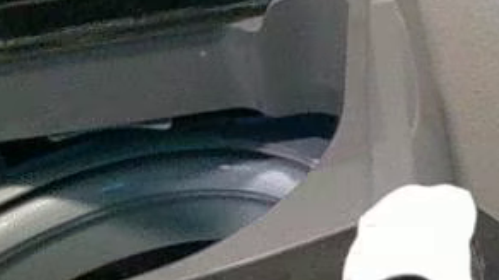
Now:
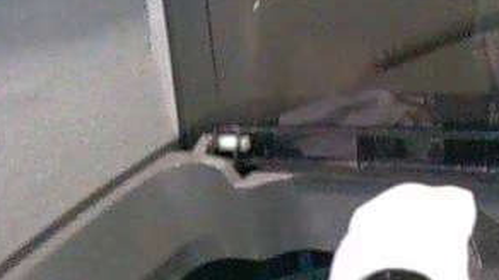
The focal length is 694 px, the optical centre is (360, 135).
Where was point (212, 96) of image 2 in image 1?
out of view
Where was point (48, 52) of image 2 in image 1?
out of view
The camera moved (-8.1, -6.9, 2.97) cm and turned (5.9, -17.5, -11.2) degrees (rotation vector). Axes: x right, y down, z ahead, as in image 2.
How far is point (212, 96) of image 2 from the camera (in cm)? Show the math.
In image 1: out of view, so can't triangulate
Depth by eye ≈ 57.9 cm
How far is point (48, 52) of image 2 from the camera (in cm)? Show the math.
In image 1: out of view, so can't triangulate
Depth by eye ≈ 64.9 cm
